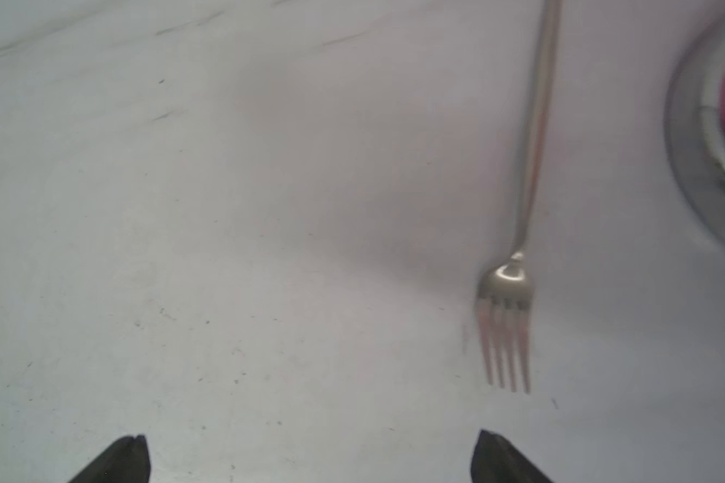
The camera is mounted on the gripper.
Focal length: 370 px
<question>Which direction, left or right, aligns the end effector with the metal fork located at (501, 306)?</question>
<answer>Right!</answer>
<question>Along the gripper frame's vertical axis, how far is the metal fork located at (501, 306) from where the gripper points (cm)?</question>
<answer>Down 2.4 cm.</answer>
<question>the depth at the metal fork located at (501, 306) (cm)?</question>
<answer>Roughly 19.3 cm.</answer>
